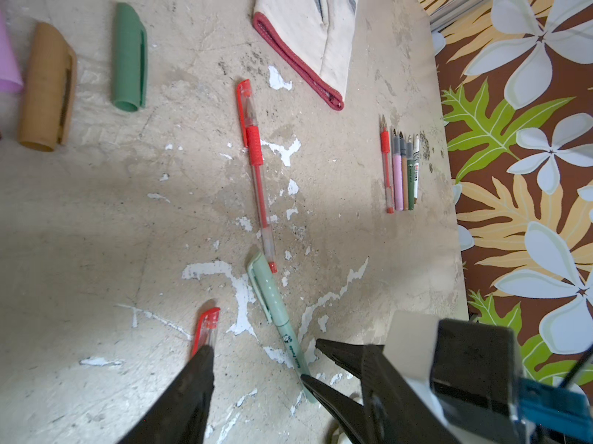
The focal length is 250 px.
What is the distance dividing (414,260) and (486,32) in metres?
0.590

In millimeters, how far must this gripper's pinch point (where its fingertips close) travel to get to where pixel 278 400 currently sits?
137

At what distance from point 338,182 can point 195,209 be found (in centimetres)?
16.9

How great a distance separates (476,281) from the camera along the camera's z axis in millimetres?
640

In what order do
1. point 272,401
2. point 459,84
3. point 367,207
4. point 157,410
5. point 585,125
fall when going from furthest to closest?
point 459,84 → point 585,125 → point 367,207 → point 272,401 → point 157,410

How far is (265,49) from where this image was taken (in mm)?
226

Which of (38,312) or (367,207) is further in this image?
(367,207)

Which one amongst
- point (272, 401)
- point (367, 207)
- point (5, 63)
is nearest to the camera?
point (5, 63)

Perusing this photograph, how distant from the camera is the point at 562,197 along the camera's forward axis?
0.528 m

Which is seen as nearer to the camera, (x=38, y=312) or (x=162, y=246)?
(x=38, y=312)

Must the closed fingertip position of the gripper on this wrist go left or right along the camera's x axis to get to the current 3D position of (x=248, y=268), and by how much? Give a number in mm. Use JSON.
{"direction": "left", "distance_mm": 33}

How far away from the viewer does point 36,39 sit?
113mm

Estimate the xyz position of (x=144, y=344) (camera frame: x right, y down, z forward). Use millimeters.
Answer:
(-87, 65, 140)

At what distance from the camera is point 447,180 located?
1.921 ft

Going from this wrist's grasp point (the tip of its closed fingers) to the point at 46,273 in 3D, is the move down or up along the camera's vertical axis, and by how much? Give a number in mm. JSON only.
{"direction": "up", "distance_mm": 27}

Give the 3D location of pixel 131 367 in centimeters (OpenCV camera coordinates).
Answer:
(-9.1, 7.5, 13.5)

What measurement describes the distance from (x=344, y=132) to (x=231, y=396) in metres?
0.273

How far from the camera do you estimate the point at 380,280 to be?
331 millimetres

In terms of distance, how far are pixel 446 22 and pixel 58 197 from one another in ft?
2.868

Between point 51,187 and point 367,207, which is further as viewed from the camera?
point 367,207

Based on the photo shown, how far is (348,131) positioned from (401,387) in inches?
11.17

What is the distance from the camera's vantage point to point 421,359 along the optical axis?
0.102 meters

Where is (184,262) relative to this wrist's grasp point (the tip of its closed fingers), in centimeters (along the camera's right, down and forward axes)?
(-6.9, -2.5, 6.5)

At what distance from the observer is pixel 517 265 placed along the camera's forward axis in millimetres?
582

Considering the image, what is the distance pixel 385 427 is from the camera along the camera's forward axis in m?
0.080

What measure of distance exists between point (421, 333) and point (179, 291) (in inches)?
5.36

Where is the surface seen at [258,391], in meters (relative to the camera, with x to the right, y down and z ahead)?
(-0.029, 0.120, 0.190)
